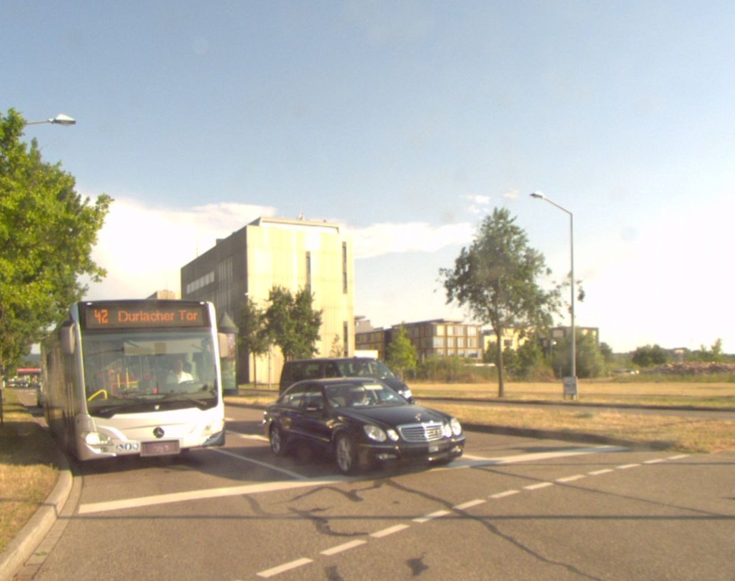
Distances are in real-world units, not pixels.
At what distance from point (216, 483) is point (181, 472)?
1.50 m

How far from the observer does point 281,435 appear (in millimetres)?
10994

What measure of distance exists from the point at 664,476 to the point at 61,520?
8.18 meters

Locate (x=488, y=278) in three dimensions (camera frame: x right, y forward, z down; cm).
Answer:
(630, 3446, -46)

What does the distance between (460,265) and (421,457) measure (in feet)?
93.9

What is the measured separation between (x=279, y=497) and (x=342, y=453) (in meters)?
1.25

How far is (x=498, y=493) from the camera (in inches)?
310

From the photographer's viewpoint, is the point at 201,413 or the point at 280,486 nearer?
the point at 280,486

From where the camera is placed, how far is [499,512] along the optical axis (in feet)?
22.3

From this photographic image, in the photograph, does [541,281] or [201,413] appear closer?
[201,413]

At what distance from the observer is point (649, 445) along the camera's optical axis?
11226mm

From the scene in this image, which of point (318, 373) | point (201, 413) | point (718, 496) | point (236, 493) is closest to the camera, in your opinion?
point (718, 496)

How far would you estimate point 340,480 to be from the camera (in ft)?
28.2

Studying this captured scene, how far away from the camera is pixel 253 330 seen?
69.2 meters

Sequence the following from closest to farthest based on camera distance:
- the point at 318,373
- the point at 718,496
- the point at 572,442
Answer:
the point at 718,496, the point at 572,442, the point at 318,373

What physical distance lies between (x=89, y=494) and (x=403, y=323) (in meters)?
37.4

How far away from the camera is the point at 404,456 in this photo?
901 centimetres

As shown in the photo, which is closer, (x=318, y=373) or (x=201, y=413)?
(x=201, y=413)

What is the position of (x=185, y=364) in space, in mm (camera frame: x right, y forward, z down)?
(-3635, 11824, 1453)

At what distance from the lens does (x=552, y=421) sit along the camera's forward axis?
53.2 feet

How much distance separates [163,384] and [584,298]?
27525 mm

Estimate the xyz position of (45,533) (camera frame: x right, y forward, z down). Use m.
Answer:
(-3.50, 6.08, 2.60)

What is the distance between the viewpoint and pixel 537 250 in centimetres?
3649
